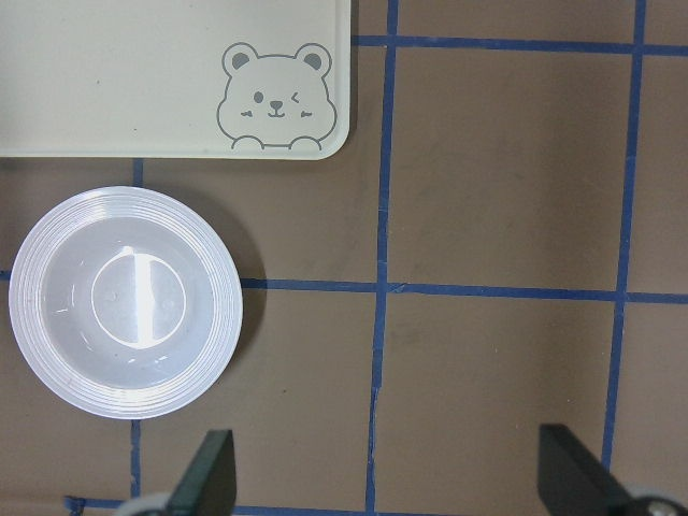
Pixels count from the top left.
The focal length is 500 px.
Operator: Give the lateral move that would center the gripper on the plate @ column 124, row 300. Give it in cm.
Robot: Left by 23.4 centimeters.
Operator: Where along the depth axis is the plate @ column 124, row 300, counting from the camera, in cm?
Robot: 49.8 centimeters.
